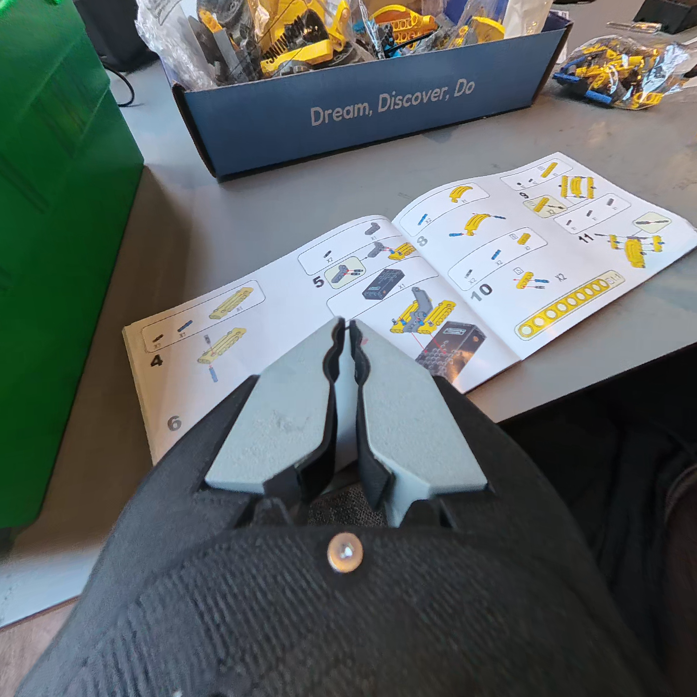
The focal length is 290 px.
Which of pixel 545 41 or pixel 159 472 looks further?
pixel 545 41

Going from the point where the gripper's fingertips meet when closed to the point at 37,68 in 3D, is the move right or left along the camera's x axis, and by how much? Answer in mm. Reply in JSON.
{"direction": "left", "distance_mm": 149}

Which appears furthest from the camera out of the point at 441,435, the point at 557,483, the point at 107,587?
the point at 557,483

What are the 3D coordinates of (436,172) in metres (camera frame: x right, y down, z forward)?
(0.073, -0.146, 0.243)

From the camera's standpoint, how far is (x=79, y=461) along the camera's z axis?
13.7 cm

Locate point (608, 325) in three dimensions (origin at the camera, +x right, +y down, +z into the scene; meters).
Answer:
(0.153, -0.014, 0.172)

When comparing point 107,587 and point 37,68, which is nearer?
point 107,587

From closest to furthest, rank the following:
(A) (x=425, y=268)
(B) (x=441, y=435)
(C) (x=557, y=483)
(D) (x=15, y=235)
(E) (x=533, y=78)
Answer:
(B) (x=441, y=435), (D) (x=15, y=235), (A) (x=425, y=268), (C) (x=557, y=483), (E) (x=533, y=78)

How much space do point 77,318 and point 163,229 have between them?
0.089 meters

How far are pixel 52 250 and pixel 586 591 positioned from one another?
22.2cm

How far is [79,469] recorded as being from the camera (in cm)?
13.5

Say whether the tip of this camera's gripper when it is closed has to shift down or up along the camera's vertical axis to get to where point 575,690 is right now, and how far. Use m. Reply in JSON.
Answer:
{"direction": "down", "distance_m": 0.058}

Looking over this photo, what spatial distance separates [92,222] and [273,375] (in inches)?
6.69

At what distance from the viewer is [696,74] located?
31.5 cm

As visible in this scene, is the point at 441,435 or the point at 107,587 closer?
the point at 107,587

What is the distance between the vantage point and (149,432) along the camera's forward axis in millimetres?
142

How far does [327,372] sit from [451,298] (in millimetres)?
105

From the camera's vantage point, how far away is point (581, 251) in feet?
0.629

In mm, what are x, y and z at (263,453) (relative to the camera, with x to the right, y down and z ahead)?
(-21, 25, 71)

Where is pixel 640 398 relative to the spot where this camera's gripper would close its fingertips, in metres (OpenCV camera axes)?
(0.282, 0.063, 0.129)

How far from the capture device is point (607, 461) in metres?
0.238

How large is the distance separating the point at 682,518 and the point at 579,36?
55.4cm

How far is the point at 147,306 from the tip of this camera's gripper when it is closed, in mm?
125

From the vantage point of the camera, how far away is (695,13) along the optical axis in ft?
1.217

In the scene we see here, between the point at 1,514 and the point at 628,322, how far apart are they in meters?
0.313

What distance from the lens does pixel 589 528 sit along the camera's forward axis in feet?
0.698

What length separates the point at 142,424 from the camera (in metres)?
0.145
